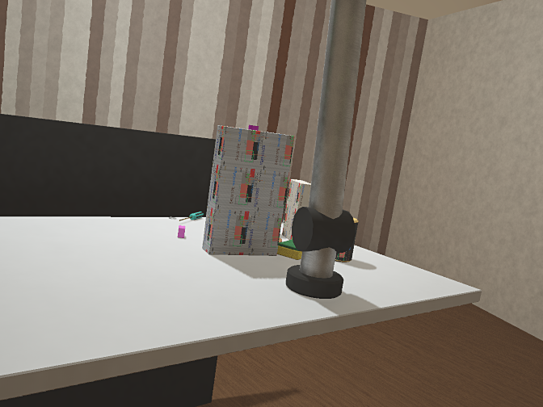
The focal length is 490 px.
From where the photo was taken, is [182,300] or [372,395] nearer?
[182,300]

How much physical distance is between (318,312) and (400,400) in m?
1.754

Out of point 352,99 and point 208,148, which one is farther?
point 208,148

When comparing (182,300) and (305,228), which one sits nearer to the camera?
(182,300)

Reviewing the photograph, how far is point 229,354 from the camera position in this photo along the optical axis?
8.386 feet

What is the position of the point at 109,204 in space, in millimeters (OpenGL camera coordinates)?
(-543, -4, -1633)

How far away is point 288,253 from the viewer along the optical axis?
1.219m

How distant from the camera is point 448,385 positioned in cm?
259.3

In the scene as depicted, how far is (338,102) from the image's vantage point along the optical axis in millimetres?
931

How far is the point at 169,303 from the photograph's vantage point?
2.645ft

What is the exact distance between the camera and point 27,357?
57.2 centimetres

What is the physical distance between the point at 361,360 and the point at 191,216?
166.4cm

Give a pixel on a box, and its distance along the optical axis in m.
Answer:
[247,192], 1.152 m

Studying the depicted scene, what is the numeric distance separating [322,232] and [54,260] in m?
0.517

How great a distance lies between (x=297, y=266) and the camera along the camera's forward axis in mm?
1015

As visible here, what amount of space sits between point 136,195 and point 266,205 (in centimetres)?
68.2

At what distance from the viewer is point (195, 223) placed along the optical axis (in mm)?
1467

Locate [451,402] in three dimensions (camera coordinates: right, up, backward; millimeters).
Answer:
(875, -970, -2419)
